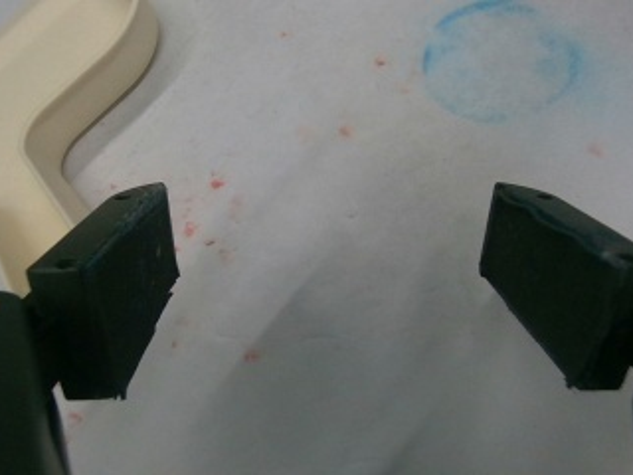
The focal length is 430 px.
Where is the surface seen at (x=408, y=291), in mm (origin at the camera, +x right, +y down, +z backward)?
(24, 15, -115)

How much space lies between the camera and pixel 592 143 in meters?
0.119

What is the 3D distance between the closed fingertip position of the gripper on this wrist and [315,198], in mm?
26

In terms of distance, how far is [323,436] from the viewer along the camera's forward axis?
107 millimetres

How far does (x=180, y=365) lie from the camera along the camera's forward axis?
0.401ft

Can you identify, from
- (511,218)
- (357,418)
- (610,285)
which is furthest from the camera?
(357,418)

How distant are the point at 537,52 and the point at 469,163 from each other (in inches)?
1.73

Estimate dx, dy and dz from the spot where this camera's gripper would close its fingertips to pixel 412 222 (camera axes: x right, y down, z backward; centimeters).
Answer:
(2.5, 0.0, -1.5)

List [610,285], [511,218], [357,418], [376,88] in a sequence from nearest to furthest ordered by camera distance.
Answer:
[610,285], [511,218], [357,418], [376,88]

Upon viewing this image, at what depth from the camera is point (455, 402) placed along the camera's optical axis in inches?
4.04

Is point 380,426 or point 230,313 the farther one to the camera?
point 230,313

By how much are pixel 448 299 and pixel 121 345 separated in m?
0.078

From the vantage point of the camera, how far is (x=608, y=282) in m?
0.066

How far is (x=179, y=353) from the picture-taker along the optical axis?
124mm

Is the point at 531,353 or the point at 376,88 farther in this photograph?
the point at 376,88

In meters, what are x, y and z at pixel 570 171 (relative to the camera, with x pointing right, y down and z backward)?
(0.069, -0.018, -0.117)

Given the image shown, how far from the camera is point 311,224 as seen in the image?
129 millimetres

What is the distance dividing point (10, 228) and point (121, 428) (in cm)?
7.6

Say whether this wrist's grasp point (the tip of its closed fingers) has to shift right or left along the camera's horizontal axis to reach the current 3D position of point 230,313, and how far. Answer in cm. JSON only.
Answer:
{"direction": "left", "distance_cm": 2.7}

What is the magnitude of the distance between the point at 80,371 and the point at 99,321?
1.1cm

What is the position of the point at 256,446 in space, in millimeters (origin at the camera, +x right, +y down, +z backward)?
(-16, 54, -109)

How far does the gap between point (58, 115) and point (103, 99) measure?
0.69 inches

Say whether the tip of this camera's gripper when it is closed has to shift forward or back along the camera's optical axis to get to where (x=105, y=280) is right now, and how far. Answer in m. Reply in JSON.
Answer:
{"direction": "back", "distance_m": 0.034}

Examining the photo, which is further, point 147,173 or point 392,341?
point 147,173

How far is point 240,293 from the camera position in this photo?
0.126 metres

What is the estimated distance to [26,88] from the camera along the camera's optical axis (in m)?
0.186

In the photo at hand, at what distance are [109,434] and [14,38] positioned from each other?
0.192 m
